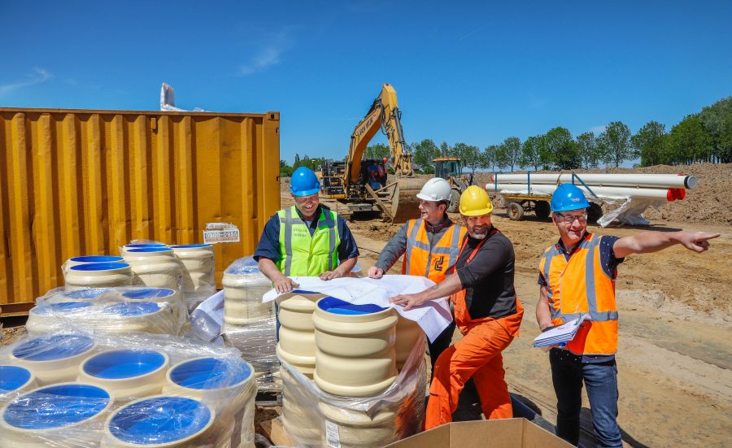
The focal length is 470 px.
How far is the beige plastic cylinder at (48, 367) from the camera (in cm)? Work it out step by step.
Opposite edges: (11, 356), (96, 352)
Actual size ≈ 37.8 cm
Size in pixels = √((96 − 11)² + (356 − 352)²) = 85 px
Depth = focal length × actual size ÷ size in pixels = 470 × 37.8 ÷ 85 = 209.0 cm
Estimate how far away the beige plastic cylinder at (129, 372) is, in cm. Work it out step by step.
Opposite edges: (78, 375), (165, 375)
Actual size ≈ 37.0 cm
Size in pixels = 165 − 78 = 87 px
Depth = focal length × actual size ÷ size in pixels = 470 × 37.0 ÷ 87 = 199.9 cm
